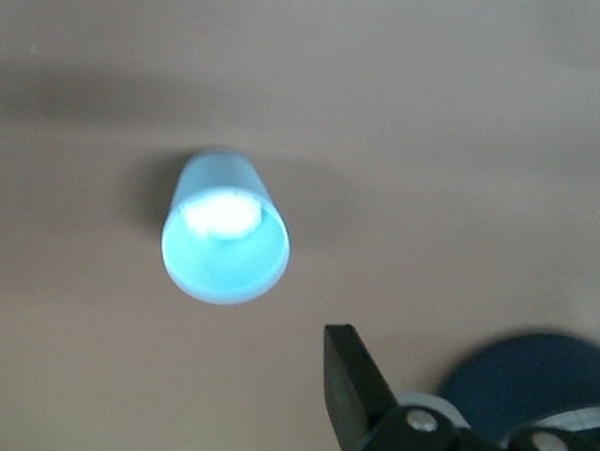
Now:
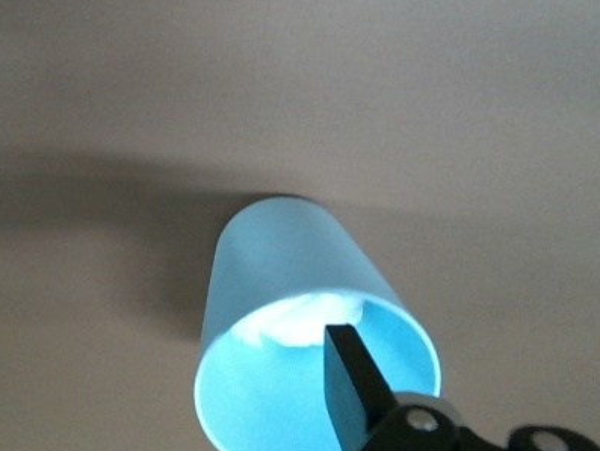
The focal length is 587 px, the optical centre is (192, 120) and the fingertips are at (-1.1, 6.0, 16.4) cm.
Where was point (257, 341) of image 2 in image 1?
[204, 238]
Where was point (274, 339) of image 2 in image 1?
[214, 236]
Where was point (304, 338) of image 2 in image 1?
[229, 229]
